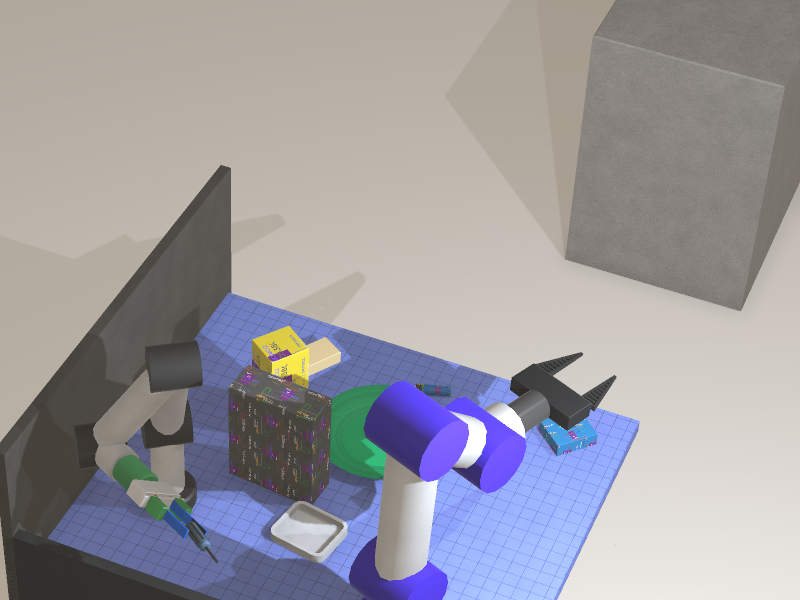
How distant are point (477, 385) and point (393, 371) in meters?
0.157

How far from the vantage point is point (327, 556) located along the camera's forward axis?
3.738 m

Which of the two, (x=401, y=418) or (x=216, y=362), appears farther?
(x=216, y=362)

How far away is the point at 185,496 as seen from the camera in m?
3.782

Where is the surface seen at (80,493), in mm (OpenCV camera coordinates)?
(-551, 334, 3824)

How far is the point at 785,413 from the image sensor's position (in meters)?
5.143

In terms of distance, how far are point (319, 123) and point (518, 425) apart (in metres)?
2.515

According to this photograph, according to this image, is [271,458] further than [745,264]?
No

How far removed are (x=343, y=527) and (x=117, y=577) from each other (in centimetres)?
42.3

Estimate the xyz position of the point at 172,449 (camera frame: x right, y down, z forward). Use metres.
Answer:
(-0.380, 0.250, 3.708)

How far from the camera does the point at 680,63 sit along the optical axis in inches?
198.11

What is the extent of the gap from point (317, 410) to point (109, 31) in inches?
107.43

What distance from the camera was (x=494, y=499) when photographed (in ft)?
12.658

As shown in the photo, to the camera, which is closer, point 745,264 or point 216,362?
point 216,362

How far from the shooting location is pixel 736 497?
16.179ft

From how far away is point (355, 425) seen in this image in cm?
397.5

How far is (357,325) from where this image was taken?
530.5cm

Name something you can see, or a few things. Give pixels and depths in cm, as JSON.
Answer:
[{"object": "screwdriver", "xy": [200, 539], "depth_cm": 342.8}]
